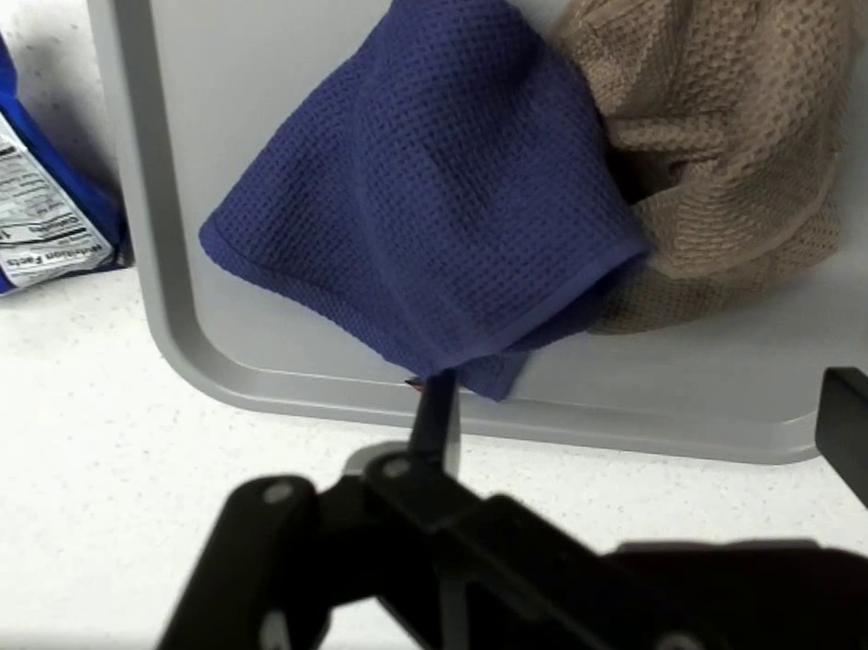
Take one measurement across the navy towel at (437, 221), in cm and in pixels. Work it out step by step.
Actual size ≈ 17.2 cm
Opposite edges: (351, 333), (565, 59)
Size in the image = √((565 − 351)² + (333 − 59)²) = 348 px
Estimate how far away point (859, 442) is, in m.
0.140
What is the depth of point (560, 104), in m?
0.278
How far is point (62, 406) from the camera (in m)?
0.421
